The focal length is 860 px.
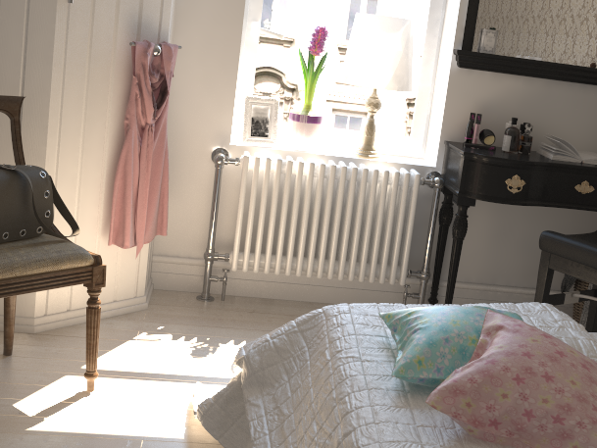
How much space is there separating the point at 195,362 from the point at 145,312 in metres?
0.55

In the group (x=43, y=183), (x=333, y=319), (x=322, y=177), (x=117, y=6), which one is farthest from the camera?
(x=322, y=177)

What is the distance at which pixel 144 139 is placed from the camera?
3446 millimetres

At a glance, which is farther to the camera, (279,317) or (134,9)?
(279,317)

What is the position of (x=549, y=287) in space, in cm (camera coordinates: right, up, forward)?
(99, -25, 338)

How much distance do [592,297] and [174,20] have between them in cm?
208

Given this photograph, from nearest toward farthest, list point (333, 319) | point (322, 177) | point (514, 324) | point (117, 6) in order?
1. point (514, 324)
2. point (333, 319)
3. point (117, 6)
4. point (322, 177)

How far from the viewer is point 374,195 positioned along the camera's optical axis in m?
3.82

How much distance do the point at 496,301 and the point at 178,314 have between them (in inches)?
59.5

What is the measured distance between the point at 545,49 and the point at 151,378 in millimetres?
2268

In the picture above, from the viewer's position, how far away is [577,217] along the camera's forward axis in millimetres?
4077

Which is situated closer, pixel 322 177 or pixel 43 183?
pixel 43 183

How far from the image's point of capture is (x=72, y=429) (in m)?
2.63

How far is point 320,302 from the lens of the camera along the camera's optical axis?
4.07 metres

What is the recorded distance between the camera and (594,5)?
384cm

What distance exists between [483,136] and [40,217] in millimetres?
2002

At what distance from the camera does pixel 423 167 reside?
397cm

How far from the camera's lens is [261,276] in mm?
4024

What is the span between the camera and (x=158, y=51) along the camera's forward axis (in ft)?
11.1

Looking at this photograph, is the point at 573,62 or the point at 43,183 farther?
the point at 573,62

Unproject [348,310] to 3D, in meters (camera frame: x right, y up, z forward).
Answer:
(0.14, -0.23, 2.36)

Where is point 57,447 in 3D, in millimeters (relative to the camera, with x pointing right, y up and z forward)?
(-672, -624, 2518)

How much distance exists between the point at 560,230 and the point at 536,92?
681 mm
